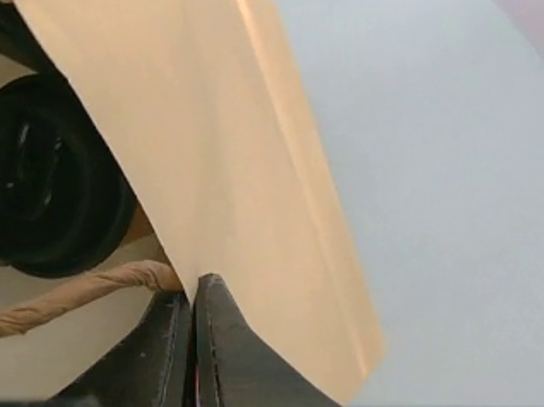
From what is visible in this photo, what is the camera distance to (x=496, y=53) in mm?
622

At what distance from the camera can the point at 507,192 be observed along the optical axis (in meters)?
0.567

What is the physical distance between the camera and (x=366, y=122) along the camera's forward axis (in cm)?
55.5

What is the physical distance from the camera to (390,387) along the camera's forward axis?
47.4cm

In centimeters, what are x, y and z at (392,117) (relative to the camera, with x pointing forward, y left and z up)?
(56.5, -9.6, 7.1)

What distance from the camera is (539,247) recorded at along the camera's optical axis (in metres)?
0.555

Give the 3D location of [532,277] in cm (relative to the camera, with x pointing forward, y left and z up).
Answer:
(54.3, -19.9, -5.7)

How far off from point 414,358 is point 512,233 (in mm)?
139

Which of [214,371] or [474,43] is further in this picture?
[474,43]

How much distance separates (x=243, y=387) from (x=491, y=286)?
47.6 centimetres

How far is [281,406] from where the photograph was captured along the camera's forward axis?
0.079 metres

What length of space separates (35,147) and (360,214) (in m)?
0.304

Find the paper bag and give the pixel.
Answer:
[202,117]

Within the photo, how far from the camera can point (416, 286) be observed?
0.511 metres

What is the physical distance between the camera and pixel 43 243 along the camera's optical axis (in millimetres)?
267

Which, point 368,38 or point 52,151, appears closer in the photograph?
point 52,151

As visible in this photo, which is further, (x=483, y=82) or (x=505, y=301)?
(x=483, y=82)

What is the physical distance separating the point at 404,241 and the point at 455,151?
99mm
